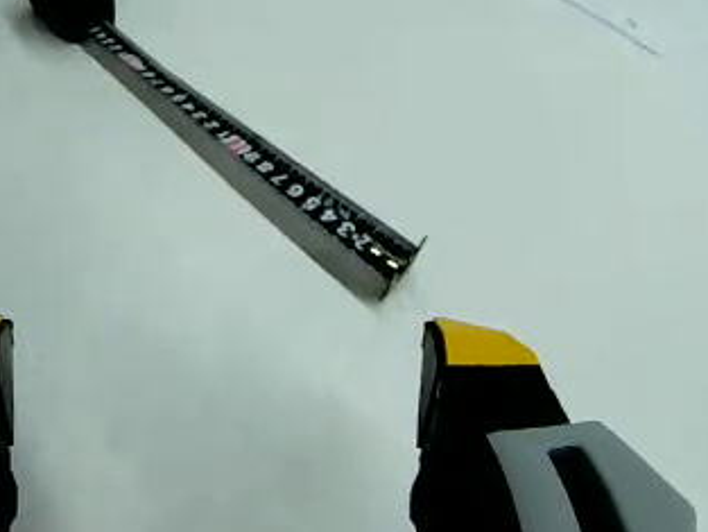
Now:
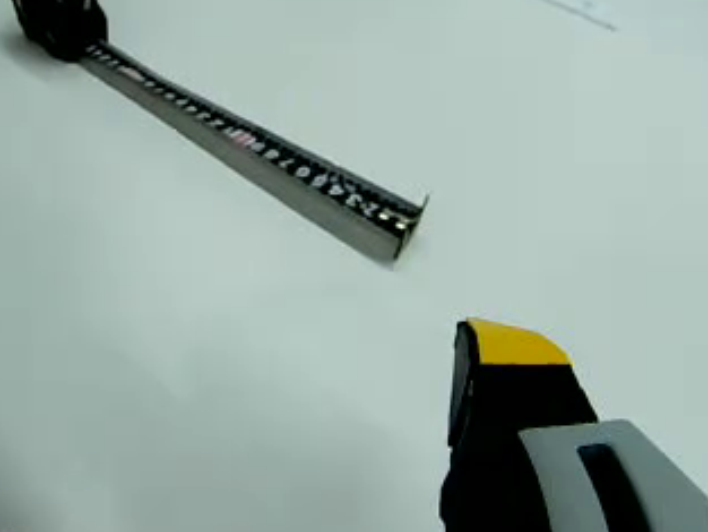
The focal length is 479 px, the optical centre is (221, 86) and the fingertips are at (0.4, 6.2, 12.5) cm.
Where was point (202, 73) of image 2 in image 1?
[207, 66]
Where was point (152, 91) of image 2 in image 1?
[151, 82]
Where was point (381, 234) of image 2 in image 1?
[369, 272]
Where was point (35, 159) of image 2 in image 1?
[23, 147]
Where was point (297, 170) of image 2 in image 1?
[290, 188]
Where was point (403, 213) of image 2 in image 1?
[397, 251]
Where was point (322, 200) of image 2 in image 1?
[312, 226]
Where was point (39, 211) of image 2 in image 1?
[21, 203]
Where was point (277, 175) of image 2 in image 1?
[268, 192]
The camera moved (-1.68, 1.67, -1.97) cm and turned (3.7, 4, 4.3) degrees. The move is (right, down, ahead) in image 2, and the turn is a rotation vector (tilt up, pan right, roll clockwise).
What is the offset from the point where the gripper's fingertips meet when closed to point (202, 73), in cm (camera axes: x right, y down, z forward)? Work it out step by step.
Same point in image 1: (207, 66)
Lens distortion: small
Without the rotation = (207, 66) rotated by (-3.7, -4, -4.3) degrees = (173, 99)
Shift in x = 173 - 202 = -29 px
Pixels from centre = 173 - 221 = -48 px
Depth = (focal length * move right - pixels from centre * move ahead) / shift = (479 * (-1.68) - (-48) * (-1.97)) / (-29) = (-804.72 - 94.56) / (-29) = -899.28 / (-29) = 31.0 cm
Right of the camera = (x - centre x) * depth / focal length = (202 - 221) * 31.0 / 479 = -1.2 cm
Down from the camera = (y - centre y) * depth / focal length = (73 - 86) * 31.0 / 479 = -0.8 cm
From the fingertips = (right, down, depth) - fingertips = (-1.2, -0.8, 31.0) - (0.4, 6.2, 12.5) = (-1.6, -7.0, 18.5) cm
Between the fingers? no
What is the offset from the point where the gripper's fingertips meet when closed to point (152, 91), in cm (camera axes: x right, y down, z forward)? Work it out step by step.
Same point in image 1: (151, 82)
Lens distortion: small
Without the rotation = (151, 82) rotated by (-3.7, -4, -4.3) degrees = (117, 120)
Shift in x = 117 - 152 = -35 px
Pixels from centre = 117 - 221 = -104 px
Depth = (focal length * move right - pixels from centre * move ahead) / shift = (479 * (-1.68) - (-104) * (-1.97)) / (-35) = (-804.72 - 204.88) / (-35) = -1009.6 / (-35) = 28.8 cm
Right of the camera = (x - centre x) * depth / focal length = (152 - 221) * 28.8 / 479 = -4.1 cm
Down from the camera = (y - centre y) * depth / focal length = (91 - 86) * 28.8 / 479 = 0.3 cm
From the fingertips = (right, down, depth) - fingertips = (-4.1, 0.3, 28.8) - (0.4, 6.2, 12.5) = (-4.5, -5.9, 16.3) cm
Between the fingers? no
